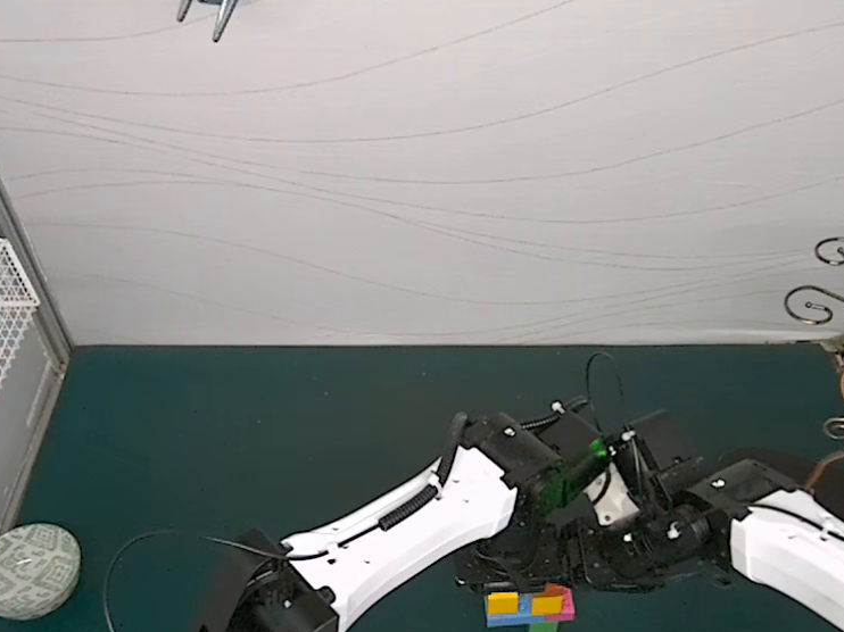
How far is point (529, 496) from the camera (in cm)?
64.1
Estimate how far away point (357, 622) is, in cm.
57.0
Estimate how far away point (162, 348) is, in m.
1.269
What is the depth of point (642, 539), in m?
0.737
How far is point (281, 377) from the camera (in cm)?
120.3
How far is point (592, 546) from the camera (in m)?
0.779
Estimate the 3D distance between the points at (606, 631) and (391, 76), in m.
0.673
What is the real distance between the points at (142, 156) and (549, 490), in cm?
70.1
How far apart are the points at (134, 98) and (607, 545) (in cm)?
73.3
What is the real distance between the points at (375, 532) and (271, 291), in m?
0.723
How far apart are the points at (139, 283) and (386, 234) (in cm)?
36.8
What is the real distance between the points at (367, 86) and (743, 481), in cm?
61.6
